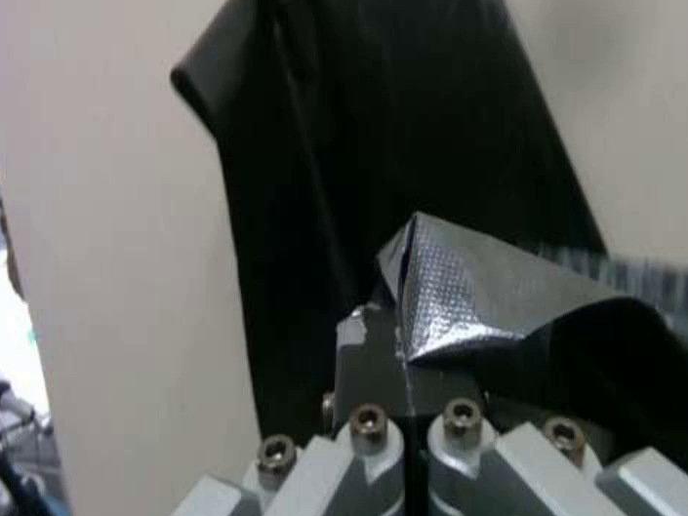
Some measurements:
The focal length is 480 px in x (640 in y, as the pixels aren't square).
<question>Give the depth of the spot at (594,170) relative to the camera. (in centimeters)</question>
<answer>36.8 cm</answer>
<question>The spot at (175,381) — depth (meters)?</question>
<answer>0.596 m</answer>
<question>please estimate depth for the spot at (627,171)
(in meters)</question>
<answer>0.358 m</answer>
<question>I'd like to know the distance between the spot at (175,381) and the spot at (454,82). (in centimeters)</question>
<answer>43.3 cm</answer>
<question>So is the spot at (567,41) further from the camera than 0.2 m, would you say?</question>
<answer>yes</answer>
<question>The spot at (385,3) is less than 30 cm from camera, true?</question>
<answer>no</answer>
